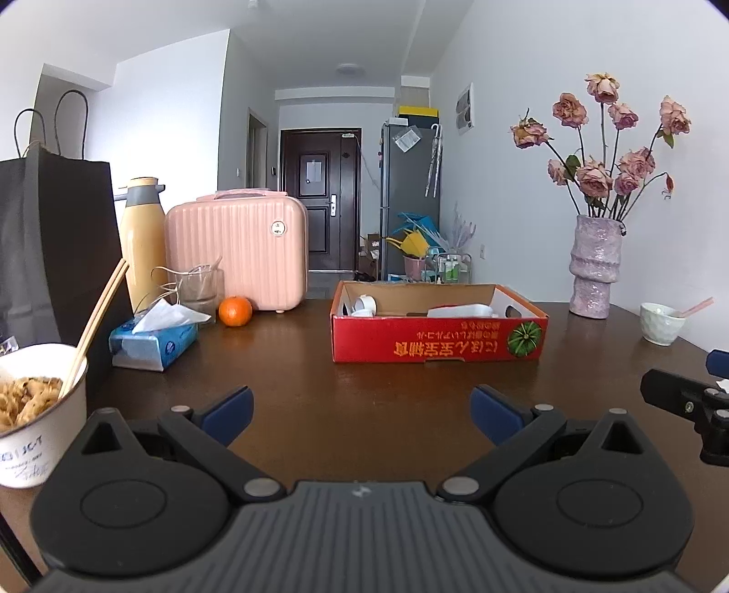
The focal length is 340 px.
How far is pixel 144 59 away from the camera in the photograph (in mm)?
2157

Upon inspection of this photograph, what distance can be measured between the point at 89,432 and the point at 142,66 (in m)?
3.780

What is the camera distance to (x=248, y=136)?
11.194 ft

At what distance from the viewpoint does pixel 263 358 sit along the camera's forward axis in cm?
48.8

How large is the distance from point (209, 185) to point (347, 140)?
2594 mm

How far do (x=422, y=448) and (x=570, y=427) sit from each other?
9.55 inches

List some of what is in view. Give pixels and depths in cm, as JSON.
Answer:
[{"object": "dark wooden table", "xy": [296, 392], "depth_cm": 40.1}, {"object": "red cardboard box", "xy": [436, 345], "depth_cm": 47.0}, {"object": "flower vase", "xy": [595, 268], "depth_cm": 64.8}, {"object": "pink case", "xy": [237, 253], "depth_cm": 64.0}]

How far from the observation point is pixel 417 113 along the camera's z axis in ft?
9.803

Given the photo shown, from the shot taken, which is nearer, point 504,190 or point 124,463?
point 124,463

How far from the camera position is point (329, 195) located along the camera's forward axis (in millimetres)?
4738

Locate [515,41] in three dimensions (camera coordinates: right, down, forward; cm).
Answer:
(79.2, -136.0, 123.6)

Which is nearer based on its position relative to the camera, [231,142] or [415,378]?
[415,378]

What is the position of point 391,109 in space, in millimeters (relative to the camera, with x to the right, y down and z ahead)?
(411, -2794, 4317)

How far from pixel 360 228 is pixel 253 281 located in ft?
14.281

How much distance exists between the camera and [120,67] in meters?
2.151

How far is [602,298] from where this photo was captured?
0.666 meters

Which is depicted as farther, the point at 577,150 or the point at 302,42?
the point at 302,42

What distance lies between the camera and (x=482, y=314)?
450 mm
